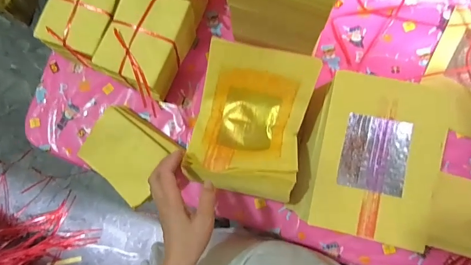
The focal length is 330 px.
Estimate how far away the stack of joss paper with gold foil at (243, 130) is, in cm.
48.9
